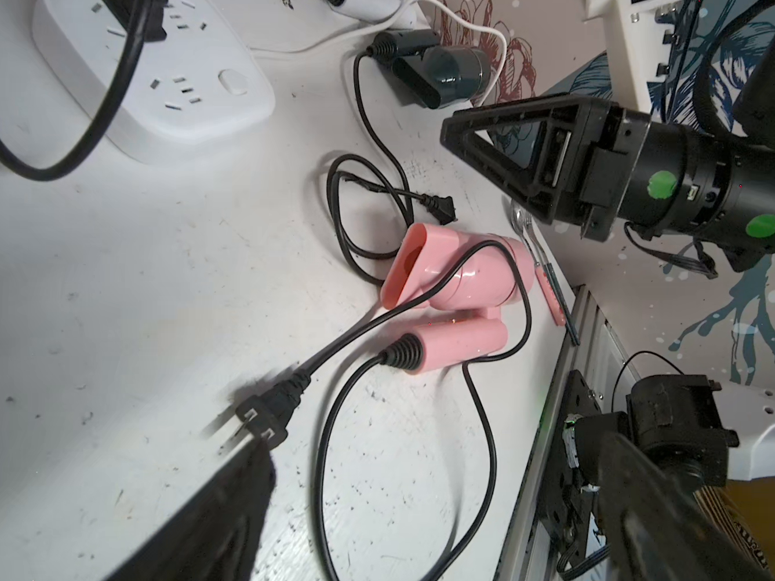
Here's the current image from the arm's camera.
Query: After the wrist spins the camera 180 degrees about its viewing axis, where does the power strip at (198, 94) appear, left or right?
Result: right
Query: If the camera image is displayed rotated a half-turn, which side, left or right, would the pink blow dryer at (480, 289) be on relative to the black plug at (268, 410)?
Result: left
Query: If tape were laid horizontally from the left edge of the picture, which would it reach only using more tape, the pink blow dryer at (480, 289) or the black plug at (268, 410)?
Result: the pink blow dryer
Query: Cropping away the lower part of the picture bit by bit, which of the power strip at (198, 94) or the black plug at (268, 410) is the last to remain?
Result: the power strip
